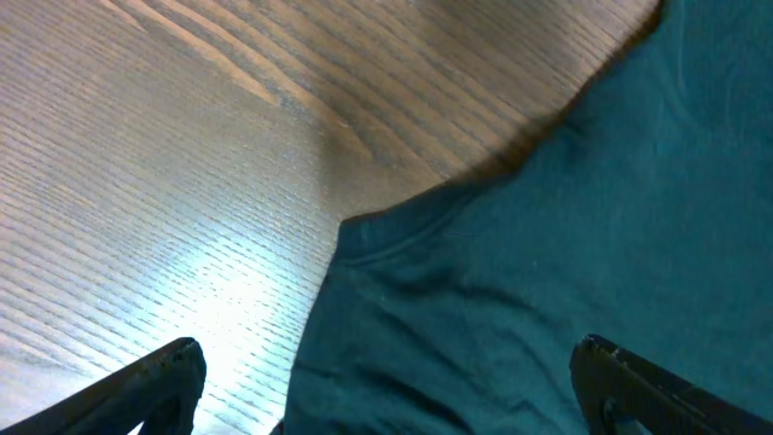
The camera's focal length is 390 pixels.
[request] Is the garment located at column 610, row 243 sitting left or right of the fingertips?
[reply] Right
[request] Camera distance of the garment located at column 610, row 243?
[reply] Approx. 25.5cm
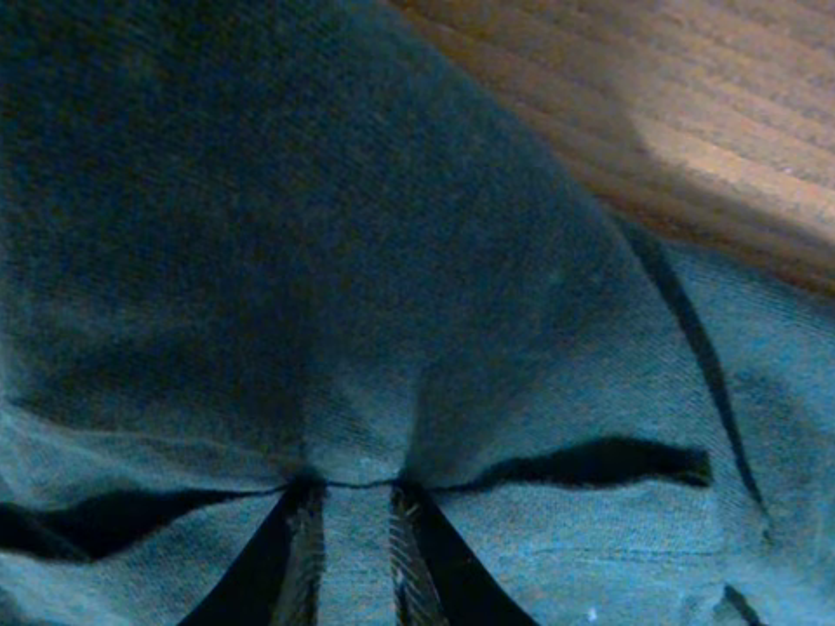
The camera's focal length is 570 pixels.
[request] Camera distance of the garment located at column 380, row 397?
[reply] Approx. 8.8cm
